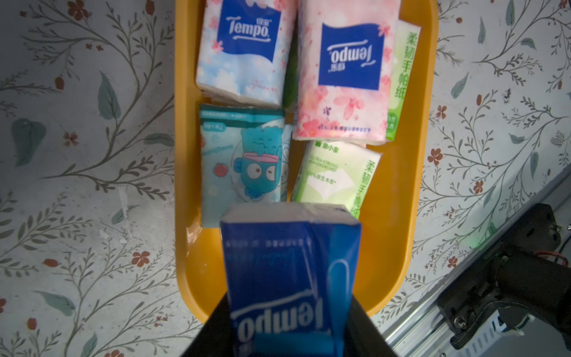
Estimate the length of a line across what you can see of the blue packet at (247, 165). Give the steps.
Actual span ≈ 5.2 cm
Edge pixels: (201, 166), (286, 165)
Apparent span = √((286 - 201)² + (166 - 165)²) = 85 px
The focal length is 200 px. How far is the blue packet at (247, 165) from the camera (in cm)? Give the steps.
Distance from the camera = focal length × actual span / apparent span = 200 × 5.2 / 85 = 12.2 cm
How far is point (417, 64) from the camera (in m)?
0.137
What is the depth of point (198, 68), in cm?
11.2
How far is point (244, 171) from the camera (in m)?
0.123
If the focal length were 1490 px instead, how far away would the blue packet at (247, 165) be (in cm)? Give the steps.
Distance from the camera = focal length × actual span / apparent span = 1490 × 5.2 / 85 = 91.2 cm
